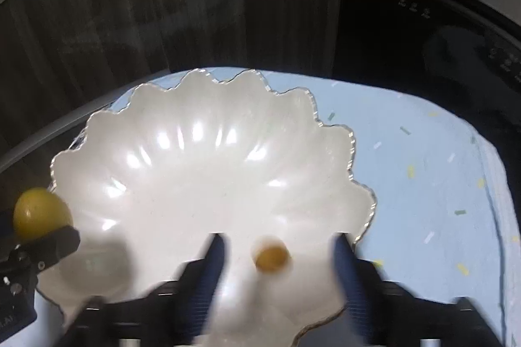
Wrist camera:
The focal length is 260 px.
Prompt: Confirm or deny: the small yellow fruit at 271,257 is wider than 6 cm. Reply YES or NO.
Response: NO

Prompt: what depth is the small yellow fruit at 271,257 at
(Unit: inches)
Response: 7.7

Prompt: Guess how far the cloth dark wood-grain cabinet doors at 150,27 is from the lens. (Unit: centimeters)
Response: 39.5

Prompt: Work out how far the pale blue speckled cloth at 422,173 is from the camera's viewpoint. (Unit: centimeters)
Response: 24.9

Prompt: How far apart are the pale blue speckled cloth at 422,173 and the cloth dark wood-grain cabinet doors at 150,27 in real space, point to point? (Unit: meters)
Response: 0.509

